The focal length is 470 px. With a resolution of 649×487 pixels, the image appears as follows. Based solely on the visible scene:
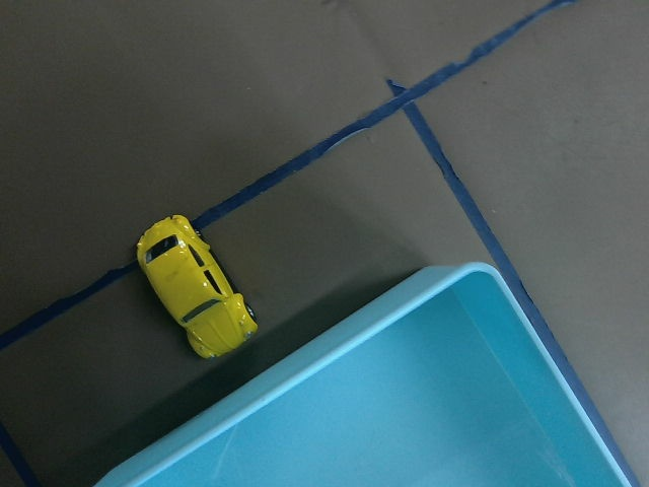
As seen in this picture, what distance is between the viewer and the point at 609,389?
1.191 ft

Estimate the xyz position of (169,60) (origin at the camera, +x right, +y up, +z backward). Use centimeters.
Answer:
(-11.7, 13.7, -35.3)

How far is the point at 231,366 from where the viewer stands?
35.6 cm

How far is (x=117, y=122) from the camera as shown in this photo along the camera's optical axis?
1.160 ft

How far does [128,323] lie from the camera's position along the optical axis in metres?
0.36

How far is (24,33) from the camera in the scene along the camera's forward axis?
35.5 cm

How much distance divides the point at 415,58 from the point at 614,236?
0.20m

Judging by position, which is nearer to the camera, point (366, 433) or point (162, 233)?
point (162, 233)

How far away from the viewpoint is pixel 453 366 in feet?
1.17

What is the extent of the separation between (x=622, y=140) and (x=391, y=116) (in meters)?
0.18

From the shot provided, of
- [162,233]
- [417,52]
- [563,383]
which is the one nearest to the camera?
[563,383]

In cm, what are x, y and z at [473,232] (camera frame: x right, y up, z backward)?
(11.2, 0.7, -35.8)

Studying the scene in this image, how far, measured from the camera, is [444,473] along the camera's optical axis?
35.9 cm

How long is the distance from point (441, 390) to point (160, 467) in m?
0.21

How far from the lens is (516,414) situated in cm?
35.9

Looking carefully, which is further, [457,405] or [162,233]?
[457,405]

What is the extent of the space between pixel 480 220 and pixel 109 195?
0.927 feet

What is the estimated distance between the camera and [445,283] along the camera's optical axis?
0.25 m

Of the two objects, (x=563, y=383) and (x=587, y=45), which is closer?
(x=563, y=383)

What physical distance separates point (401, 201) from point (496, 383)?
0.16 m

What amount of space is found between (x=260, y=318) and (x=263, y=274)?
0.03 m

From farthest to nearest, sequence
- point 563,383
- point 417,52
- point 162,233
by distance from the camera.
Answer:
1. point 417,52
2. point 162,233
3. point 563,383

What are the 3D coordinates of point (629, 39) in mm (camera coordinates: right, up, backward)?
(231, 154, -354)
